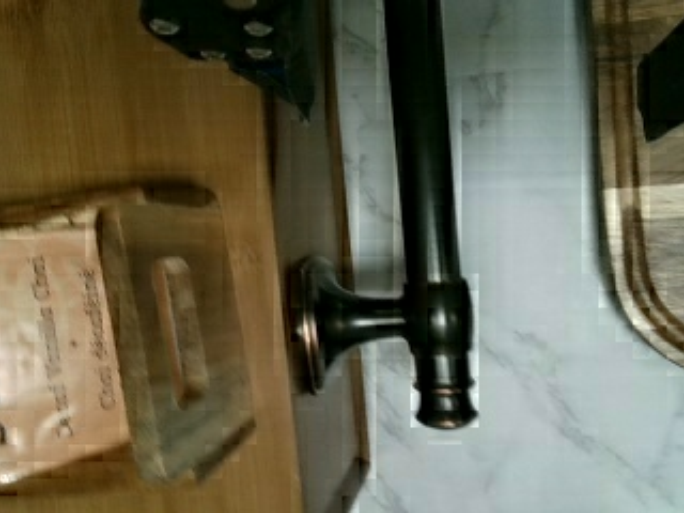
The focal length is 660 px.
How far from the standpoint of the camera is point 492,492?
0.334m

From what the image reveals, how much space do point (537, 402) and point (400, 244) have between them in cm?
10.3

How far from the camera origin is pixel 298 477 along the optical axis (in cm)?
22.1

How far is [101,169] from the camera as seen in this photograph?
227 mm

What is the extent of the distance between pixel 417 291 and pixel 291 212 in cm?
5.7

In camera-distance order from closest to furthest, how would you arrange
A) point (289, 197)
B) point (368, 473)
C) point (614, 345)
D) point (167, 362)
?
point (167, 362), point (289, 197), point (614, 345), point (368, 473)

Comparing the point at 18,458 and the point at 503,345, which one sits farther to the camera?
the point at 503,345

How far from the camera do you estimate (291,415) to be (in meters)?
0.221

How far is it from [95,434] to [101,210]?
7.0 centimetres

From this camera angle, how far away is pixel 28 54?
231mm

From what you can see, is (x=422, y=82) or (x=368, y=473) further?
(x=368, y=473)

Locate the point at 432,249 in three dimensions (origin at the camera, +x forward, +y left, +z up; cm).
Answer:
(24.9, -3.4, 0.3)

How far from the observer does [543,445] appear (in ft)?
1.075

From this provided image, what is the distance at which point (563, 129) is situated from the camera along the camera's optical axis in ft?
1.036

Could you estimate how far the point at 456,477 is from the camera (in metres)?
0.338

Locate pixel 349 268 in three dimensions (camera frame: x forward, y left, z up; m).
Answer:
(0.333, -0.004, -0.006)

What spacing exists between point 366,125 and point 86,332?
7.55 inches

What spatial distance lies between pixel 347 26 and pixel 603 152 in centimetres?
14.0

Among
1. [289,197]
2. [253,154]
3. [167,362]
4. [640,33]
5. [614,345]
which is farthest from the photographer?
[614,345]

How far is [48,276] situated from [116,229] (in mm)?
42

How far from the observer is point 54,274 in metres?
0.189

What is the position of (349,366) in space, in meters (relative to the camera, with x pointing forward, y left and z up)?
(0.318, -0.004, -0.053)
